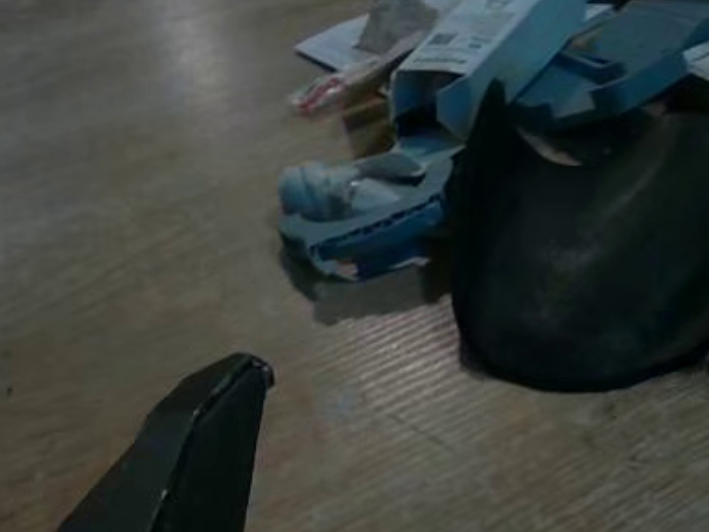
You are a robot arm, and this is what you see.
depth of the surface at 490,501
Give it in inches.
6.5 inches.
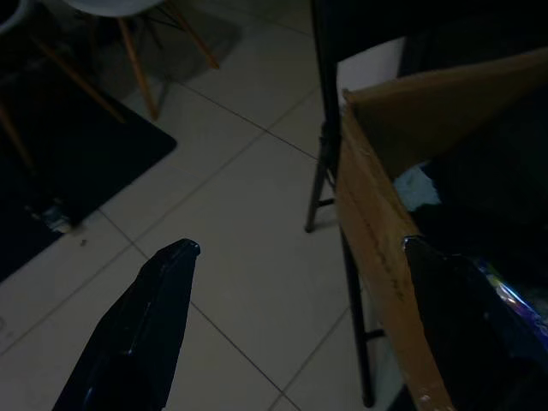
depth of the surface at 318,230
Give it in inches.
35.5 inches.
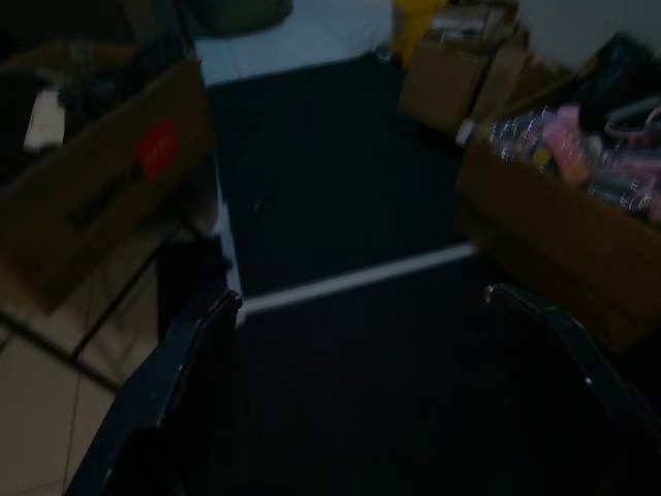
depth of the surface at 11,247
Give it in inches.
19.4 inches.
